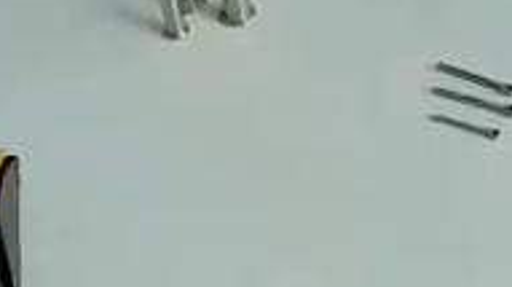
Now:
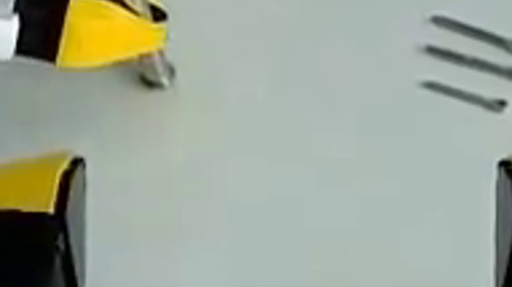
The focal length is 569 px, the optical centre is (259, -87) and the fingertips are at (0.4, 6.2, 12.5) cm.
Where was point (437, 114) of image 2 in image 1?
[442, 143]
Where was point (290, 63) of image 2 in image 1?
[317, 101]
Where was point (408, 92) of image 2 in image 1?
[418, 125]
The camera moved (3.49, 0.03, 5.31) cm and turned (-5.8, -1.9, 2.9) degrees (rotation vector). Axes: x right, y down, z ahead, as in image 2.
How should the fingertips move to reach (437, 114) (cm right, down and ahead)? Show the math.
Match in image 1: (442, 143)
Lens distortion: too large to triangulate
Estimated depth ≈ 22.4 cm
Right of the camera ≈ 7.6 cm
Down from the camera ≈ 8.6 cm
Offset = (right, down, depth) - fingertips = (7.6, 8.6, 22.4) - (0.4, 6.2, 12.5) = (7.2, 2.4, 9.9) cm
Between the fingers? no
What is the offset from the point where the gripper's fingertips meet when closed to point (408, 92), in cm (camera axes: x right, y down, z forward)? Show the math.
Match in image 1: (418, 125)
Lens distortion: too large to triangulate
Estimated depth ≈ 23.9 cm
Right of the camera ≈ 6.6 cm
Down from the camera ≈ 8.0 cm
Offset = (right, down, depth) - fingertips = (6.6, 8.0, 23.9) - (0.4, 6.2, 12.5) = (6.2, 1.8, 11.4) cm
Between the fingers? no
